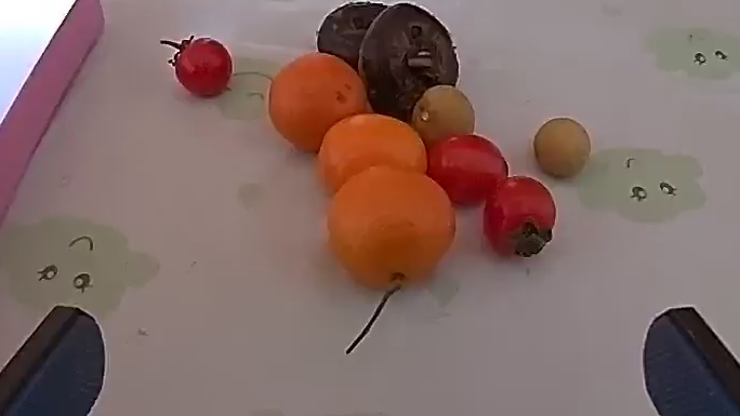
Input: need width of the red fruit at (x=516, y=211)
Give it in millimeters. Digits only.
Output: 26
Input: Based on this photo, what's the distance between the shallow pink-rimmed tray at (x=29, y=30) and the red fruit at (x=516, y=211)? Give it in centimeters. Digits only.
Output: 27
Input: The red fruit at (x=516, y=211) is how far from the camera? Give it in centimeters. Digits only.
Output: 23
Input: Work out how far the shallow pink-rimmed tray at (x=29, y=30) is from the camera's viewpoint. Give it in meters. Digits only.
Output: 0.33
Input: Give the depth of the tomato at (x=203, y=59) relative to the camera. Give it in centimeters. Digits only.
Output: 29
